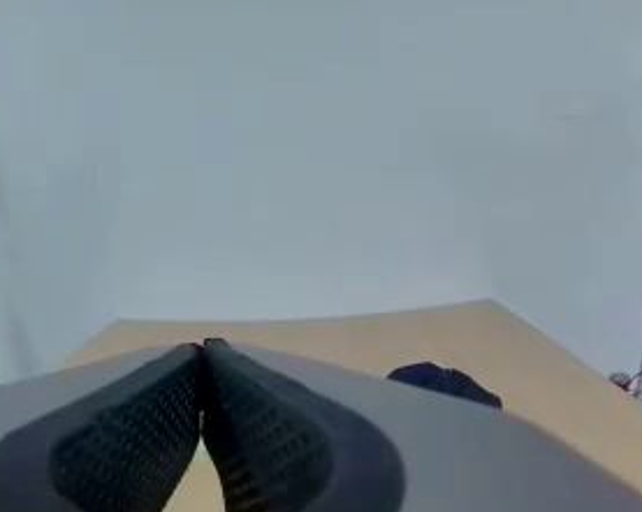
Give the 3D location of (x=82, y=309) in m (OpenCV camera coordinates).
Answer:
(-0.738, 0.209, 0.973)

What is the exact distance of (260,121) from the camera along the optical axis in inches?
34.96

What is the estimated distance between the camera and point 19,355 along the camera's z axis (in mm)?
1002

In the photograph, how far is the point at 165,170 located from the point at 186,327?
17.54 inches

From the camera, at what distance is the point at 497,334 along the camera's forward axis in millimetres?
827

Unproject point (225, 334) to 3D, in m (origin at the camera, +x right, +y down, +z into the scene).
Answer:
(-0.232, 0.207, 0.894)

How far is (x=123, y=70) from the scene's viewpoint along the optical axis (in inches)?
32.48

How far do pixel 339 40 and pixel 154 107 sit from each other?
0.56m

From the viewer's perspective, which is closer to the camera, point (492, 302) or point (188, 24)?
point (188, 24)

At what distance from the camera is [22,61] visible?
2.550 ft

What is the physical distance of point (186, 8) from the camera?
80.3 cm

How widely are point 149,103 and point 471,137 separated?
0.91m

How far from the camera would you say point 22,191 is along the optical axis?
876 mm

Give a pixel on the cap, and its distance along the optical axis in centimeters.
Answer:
(450,383), 46.4 centimeters

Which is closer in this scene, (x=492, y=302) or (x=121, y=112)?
(x=121, y=112)

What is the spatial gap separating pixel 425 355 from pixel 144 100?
960mm

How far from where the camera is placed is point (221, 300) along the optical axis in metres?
0.98
